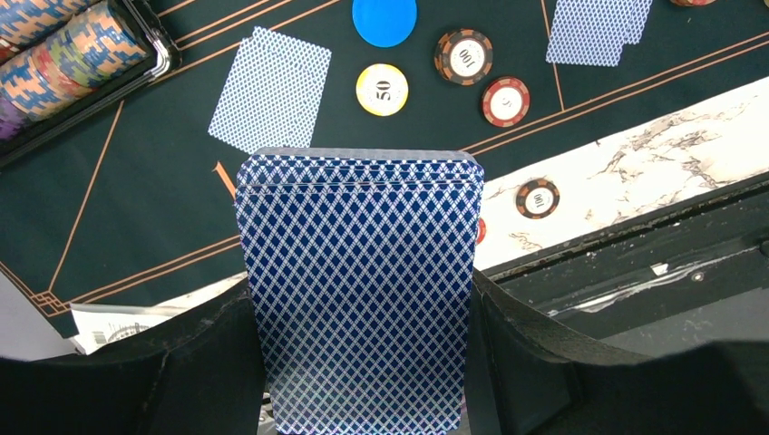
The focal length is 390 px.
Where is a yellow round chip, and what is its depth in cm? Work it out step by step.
Position in the image: (383, 85)
Opposite edges: (382, 63), (382, 115)
Apparent size = 115 − 63 = 52 px
True size ≈ 4.0 cm
Depth = focal length × true size / apparent size = 390 × 4.0 / 52 = 30.0 cm
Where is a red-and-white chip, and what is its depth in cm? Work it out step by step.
Position in the image: (505, 95)
Opposite edges: (506, 77), (506, 127)
Apparent size = 127 − 77 = 50 px
True size ≈ 4.1 cm
Depth = focal length × true size / apparent size = 390 × 4.1 / 50 = 32.0 cm
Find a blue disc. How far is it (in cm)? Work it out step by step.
Position in the image: (383, 17)
Opposite edges: (354, 24), (414, 24)
Apparent size = 414 − 354 = 60 px
True size ≈ 4.7 cm
Depth = focal length × true size / apparent size = 390 × 4.7 / 60 = 30.6 cm
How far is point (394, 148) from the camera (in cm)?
35.4
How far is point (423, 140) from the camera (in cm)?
35.2
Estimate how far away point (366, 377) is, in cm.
12.2
